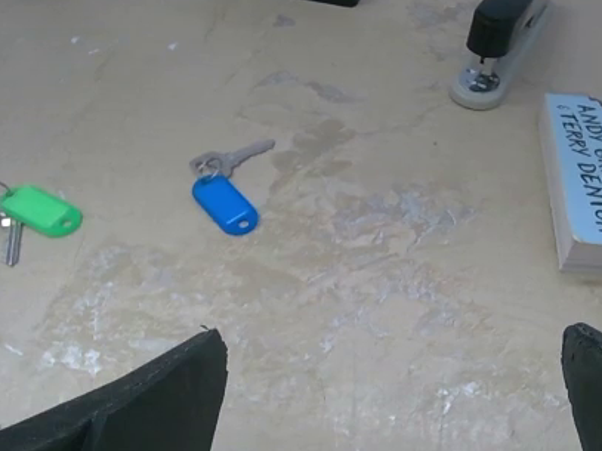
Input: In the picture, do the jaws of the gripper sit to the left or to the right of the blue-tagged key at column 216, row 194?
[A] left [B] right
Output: B
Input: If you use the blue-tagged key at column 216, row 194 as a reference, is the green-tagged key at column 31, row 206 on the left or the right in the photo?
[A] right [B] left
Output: B
